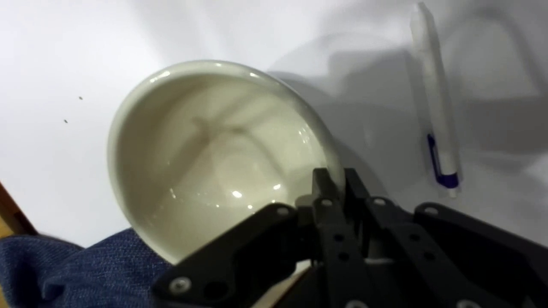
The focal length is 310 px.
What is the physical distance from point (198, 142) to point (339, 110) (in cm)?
10.9

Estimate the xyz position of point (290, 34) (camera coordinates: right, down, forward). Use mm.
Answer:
(10, -87, 225)

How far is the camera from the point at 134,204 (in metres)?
0.182

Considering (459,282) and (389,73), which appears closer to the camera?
(459,282)

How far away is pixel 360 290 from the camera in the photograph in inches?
2.90

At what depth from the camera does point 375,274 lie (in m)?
0.090

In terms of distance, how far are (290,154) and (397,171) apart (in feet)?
0.332

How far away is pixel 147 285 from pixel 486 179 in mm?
314

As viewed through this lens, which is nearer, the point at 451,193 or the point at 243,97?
the point at 243,97

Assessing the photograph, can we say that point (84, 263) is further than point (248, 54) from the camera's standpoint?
Yes

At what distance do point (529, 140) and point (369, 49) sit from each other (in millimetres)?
131

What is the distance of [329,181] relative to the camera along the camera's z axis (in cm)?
15.0

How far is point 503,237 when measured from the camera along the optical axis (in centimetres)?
10.4

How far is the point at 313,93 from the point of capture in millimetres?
238

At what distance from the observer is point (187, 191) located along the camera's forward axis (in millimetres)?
207

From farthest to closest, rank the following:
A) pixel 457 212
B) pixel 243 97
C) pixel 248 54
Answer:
1. pixel 248 54
2. pixel 243 97
3. pixel 457 212

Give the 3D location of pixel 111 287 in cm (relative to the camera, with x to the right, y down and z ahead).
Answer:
(-16.7, 13.4, 31.8)

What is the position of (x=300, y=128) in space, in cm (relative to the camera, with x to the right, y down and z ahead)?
(1.5, -1.6, 19.2)

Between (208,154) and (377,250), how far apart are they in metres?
0.129

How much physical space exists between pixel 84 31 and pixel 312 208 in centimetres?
24.2

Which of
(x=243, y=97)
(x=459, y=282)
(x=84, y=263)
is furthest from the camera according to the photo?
(x=84, y=263)

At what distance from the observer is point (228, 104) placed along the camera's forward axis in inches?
7.46

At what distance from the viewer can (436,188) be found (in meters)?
0.249
